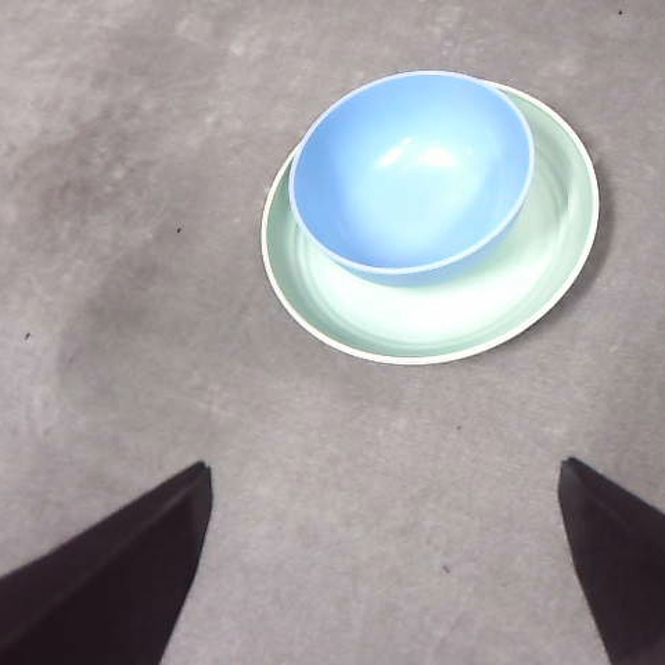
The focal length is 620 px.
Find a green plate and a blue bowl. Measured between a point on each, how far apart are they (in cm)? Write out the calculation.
Green plate: pixel (452, 319), depth ~ 35.9 cm
Blue bowl: pixel (412, 172), depth ~ 41.2 cm
Offset in the image plane ~ 10.0 cm
Depth offset = 41.2 - 35.9 = 5.3 cm
Total distance = sqrt(offset in the image plane**2 + depth offset**2) = sqrt(10.0**2 + 5.3**2) = 11.3 cm
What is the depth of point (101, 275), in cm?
42.9
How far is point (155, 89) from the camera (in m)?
0.50
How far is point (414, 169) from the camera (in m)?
0.41
